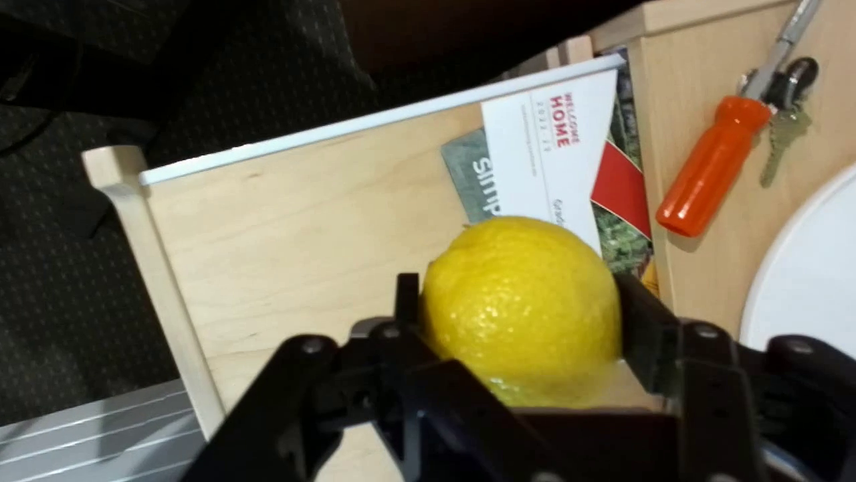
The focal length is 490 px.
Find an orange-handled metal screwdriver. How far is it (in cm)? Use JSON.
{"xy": [699, 188], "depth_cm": 30.1}
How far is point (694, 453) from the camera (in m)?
0.075
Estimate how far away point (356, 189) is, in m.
0.343
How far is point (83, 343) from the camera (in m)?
1.028
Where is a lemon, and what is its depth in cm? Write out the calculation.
Pixel: (521, 310)
Endpoints: (448, 247), (608, 372)
Apparent span = sqrt((608 - 448)^2 + (372 - 247)^2) = 203 px
Real span ≈ 6.0 cm
Distance from the camera = focal length * real span / apparent span = 490 * 6.0 / 203 = 14.5 cm
